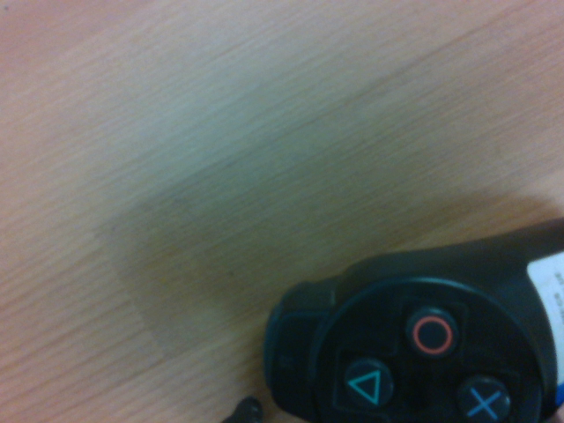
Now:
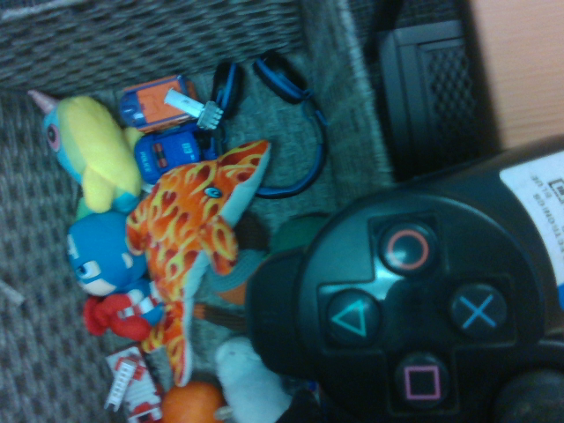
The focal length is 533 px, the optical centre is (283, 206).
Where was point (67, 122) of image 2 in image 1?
out of view
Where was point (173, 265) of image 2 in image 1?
out of view
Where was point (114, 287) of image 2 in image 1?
out of view
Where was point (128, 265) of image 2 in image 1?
out of view
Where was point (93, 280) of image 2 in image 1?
out of view
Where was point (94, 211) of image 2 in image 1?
out of view
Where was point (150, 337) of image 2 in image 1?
out of view
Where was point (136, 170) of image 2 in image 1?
out of view
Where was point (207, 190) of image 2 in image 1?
out of view
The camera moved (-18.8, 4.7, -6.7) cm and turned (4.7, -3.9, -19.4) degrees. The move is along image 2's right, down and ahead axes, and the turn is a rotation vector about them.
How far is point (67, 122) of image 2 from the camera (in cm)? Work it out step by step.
Match in image 1: out of view, so can't triangulate
Depth by eye ~ 59.5 cm
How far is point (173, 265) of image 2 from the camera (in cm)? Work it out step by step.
Match in image 1: out of view, so can't triangulate
Depth by eye ~ 60.4 cm
